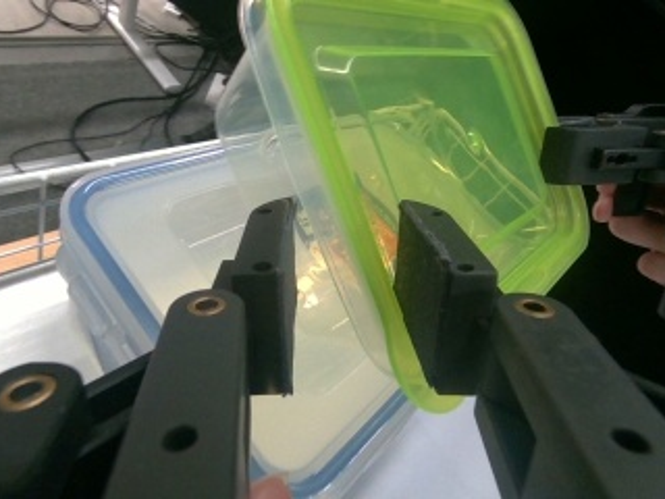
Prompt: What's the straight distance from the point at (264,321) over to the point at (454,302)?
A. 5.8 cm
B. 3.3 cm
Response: B. 3.3 cm

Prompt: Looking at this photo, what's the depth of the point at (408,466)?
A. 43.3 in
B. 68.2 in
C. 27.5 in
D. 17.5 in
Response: D. 17.5 in

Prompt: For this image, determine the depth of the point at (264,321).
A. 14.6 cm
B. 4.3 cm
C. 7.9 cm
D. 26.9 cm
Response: C. 7.9 cm

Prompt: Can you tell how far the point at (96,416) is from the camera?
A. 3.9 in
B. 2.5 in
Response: B. 2.5 in

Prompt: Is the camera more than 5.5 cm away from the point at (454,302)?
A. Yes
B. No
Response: A. Yes

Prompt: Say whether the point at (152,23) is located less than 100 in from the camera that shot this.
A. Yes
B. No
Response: A. Yes

